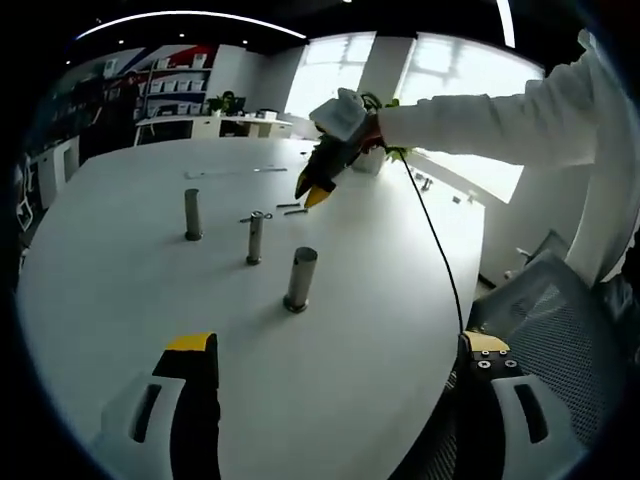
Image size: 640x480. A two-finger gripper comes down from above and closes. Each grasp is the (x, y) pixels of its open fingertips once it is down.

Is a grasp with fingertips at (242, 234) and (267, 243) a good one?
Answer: Yes

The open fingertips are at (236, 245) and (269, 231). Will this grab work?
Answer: Yes

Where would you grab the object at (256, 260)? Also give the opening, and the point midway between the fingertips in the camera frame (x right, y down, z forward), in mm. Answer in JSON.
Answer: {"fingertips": [[228, 238], [281, 238]], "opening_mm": 61, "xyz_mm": [-86, -7, 224]}

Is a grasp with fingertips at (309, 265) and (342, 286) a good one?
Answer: No

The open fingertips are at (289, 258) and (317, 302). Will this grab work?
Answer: Yes

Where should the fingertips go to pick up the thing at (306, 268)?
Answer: [[276, 273], [325, 285]]

